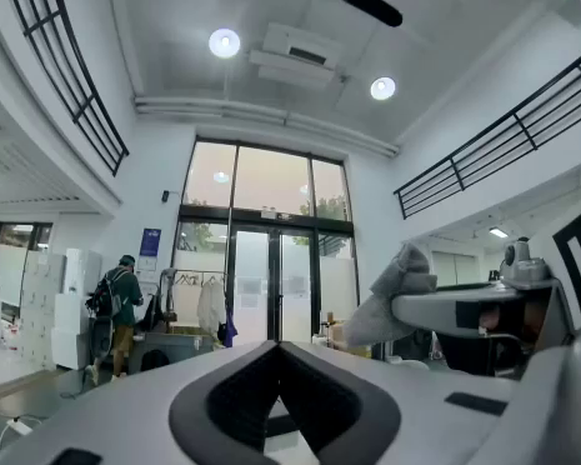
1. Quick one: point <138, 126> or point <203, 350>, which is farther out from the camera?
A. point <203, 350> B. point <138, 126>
B
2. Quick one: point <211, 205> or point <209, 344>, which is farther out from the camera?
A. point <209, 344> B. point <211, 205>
B
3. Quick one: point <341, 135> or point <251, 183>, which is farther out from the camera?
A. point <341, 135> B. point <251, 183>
A
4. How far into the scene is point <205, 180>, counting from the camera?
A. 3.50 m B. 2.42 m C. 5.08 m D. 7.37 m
A
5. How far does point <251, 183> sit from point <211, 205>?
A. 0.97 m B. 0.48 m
A
